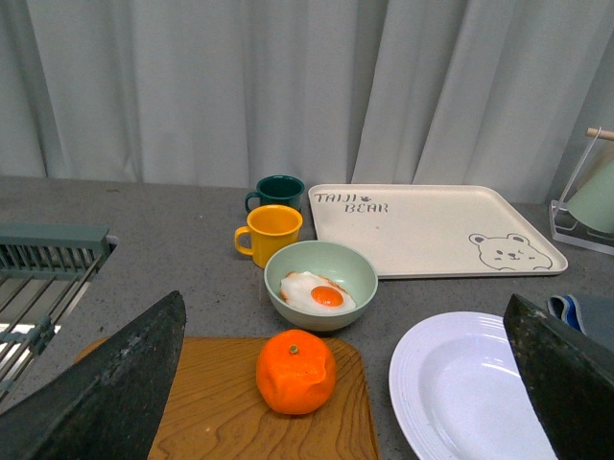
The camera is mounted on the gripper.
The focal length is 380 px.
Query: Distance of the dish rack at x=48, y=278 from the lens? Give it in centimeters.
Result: Roughly 59.4 cm from the viewpoint.
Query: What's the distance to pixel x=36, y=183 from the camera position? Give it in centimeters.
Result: About 74.0 cm from the camera.
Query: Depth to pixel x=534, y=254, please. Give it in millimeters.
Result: Close to 613 mm.
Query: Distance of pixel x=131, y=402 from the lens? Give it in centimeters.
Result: That's 7.5 cm.
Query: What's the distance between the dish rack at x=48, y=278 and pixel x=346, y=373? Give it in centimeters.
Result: Roughly 49.3 cm in a straight line.
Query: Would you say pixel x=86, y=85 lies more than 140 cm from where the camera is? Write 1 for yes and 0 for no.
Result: 0
